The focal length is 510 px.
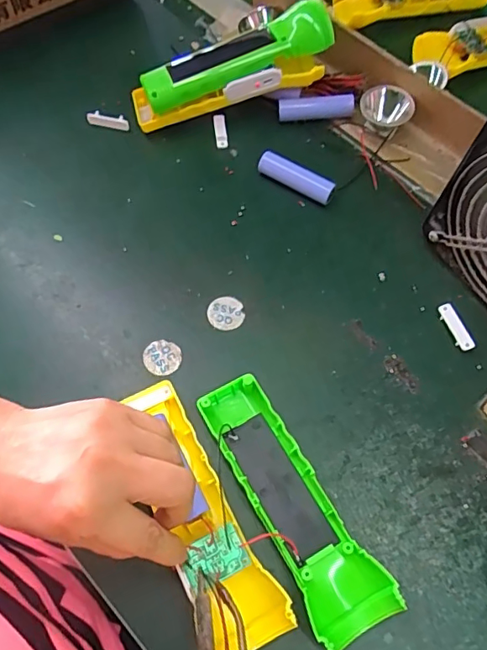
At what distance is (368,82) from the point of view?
443mm

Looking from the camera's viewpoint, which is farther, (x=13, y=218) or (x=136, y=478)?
(x=13, y=218)

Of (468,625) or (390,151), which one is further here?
(390,151)

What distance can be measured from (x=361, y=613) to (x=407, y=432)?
0.377 feet

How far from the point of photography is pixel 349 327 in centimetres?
37.5

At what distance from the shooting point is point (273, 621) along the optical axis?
0.940 feet

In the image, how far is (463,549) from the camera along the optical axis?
0.313 metres

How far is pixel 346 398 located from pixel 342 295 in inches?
3.19

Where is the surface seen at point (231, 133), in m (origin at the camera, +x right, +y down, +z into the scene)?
(-0.011, -0.169, 0.450)

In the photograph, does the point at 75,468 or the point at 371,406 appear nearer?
the point at 75,468

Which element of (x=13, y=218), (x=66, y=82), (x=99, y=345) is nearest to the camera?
(x=99, y=345)

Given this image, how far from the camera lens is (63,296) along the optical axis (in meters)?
0.380

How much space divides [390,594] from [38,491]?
19.8 centimetres

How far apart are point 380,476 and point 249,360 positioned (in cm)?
11.6

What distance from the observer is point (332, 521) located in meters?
0.303

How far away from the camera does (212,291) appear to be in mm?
384

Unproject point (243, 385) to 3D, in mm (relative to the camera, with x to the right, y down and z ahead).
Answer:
(0, 41, 339)

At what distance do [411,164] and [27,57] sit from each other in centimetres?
36.7

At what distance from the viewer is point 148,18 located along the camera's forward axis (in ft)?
1.664

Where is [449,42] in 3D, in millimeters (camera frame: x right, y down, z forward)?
(198, -271, 487)

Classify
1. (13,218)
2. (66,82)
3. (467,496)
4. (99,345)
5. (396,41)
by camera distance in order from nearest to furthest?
(467,496), (99,345), (13,218), (66,82), (396,41)

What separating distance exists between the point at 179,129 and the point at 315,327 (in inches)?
8.62

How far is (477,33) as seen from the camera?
48.5 cm
